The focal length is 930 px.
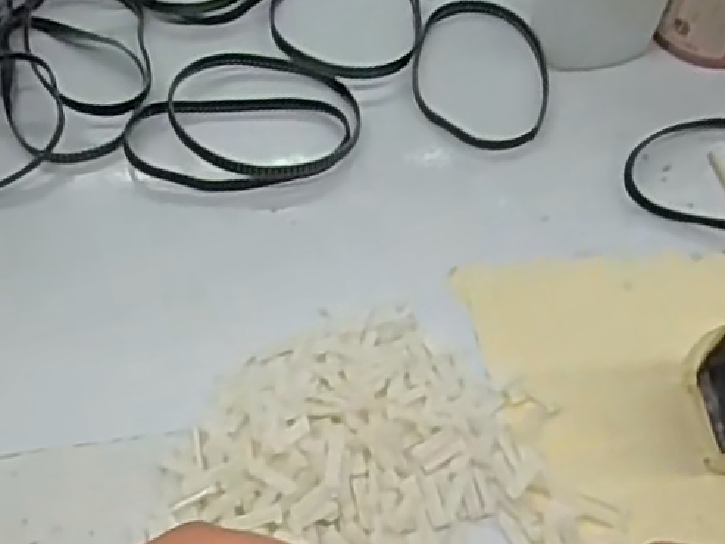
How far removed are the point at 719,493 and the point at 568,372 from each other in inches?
1.97

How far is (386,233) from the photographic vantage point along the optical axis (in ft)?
0.95

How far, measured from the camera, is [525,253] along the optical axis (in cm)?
29.1

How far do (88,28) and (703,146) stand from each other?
219 mm

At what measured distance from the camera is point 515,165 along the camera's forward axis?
311mm

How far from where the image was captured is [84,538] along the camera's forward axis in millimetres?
234

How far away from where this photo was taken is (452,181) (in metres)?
0.30

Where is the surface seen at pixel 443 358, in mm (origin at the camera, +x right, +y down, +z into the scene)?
(23, 25, 266)

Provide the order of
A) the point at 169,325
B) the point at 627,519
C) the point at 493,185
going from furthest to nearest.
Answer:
the point at 493,185
the point at 169,325
the point at 627,519

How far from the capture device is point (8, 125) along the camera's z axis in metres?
0.30

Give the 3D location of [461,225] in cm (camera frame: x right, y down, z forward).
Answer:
(3.1, -1.5, 29.5)

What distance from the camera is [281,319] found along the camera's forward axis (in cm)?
27.1

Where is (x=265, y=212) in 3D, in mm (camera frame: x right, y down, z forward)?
(-31, -19, 293)

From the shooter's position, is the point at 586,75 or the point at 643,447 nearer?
the point at 643,447

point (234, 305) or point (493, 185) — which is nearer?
point (234, 305)

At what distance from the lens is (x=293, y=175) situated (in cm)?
29.9

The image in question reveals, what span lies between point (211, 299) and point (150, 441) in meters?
0.05

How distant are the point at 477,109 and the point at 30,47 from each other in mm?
158

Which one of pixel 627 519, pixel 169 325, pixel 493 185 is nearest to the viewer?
pixel 627 519

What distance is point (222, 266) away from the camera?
0.28 meters

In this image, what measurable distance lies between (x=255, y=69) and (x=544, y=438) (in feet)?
0.52

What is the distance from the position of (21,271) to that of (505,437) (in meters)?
0.15

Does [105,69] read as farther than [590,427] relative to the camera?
Yes
